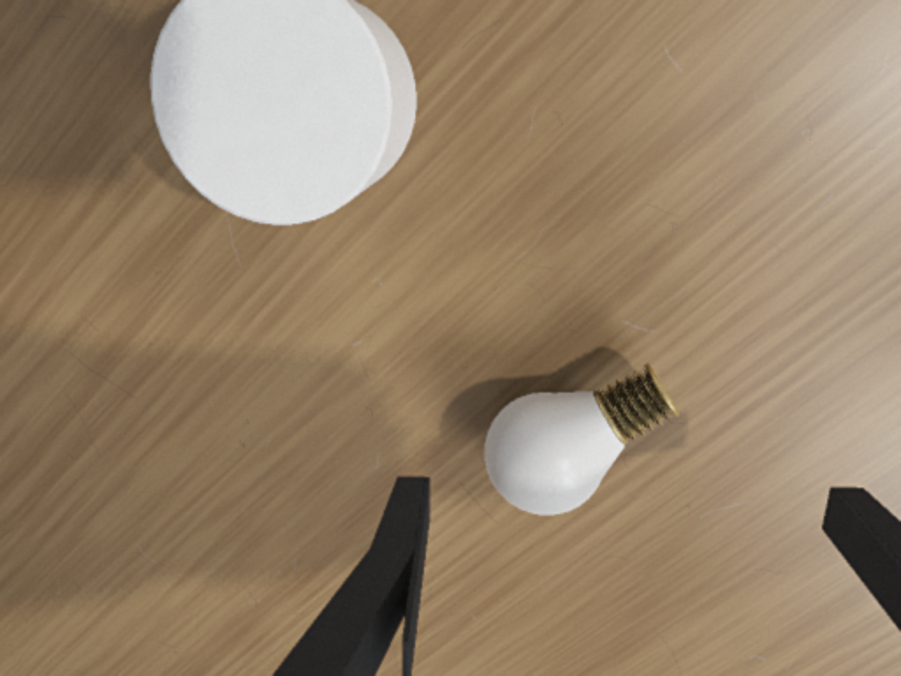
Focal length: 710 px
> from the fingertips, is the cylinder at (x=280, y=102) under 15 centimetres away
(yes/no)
yes
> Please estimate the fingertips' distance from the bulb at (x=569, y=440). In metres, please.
0.019 metres
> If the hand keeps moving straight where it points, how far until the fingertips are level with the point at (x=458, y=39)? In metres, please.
0.041 metres
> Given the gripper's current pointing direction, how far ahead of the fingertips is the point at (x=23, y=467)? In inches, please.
1.8 inches
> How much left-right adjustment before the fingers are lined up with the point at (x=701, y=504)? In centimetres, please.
2.9 centimetres right
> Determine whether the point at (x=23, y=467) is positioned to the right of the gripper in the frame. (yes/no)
no
